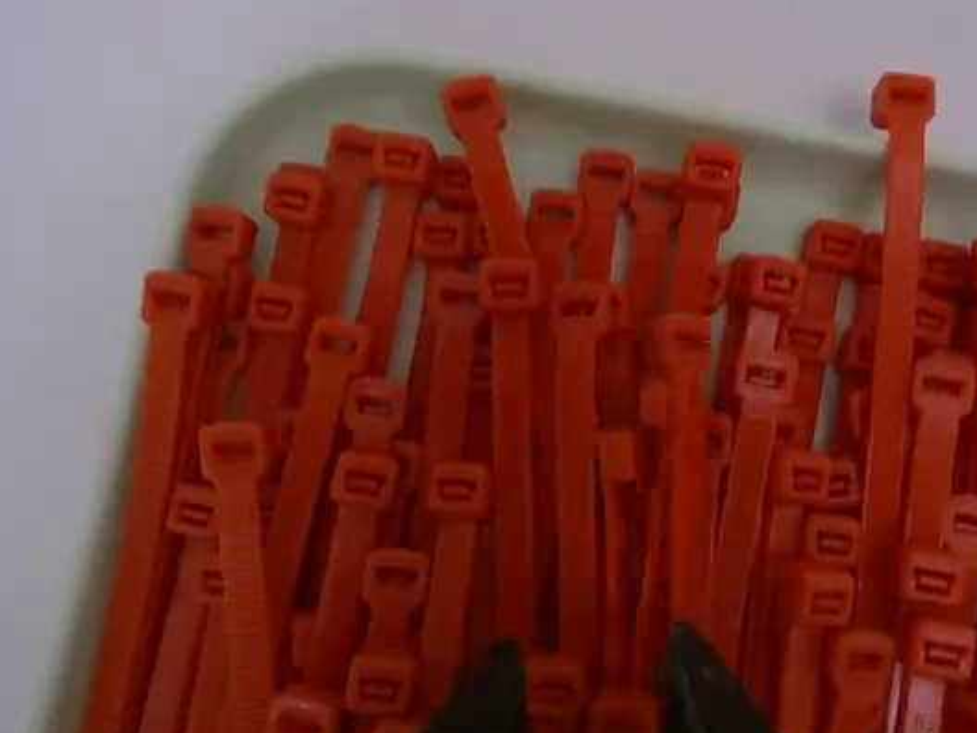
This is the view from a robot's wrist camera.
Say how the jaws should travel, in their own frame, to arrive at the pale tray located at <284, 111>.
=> 5.4 centimeters to the left, 6.4 centimeters up and 6.4 centimeters forward
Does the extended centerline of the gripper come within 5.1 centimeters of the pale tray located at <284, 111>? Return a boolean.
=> false
